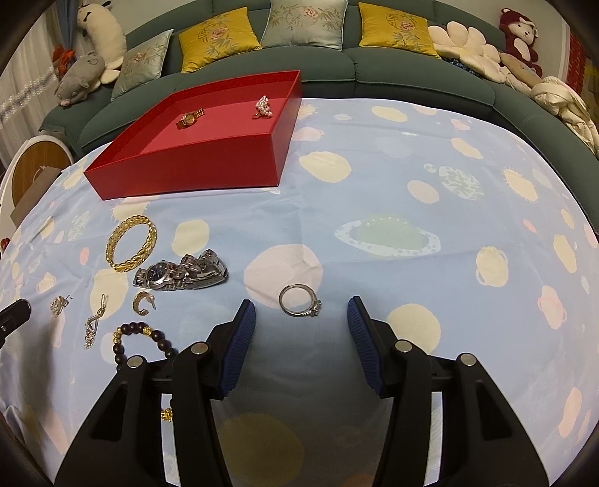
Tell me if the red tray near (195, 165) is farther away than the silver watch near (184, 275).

Yep.

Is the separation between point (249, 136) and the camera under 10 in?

Yep.

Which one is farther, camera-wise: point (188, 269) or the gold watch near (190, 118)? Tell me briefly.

Looks like the gold watch near (190, 118).

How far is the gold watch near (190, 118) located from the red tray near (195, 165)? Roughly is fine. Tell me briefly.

8 in or so.

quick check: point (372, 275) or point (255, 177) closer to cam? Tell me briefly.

Point (372, 275), by the look of it.

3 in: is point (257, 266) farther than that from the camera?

Yep.

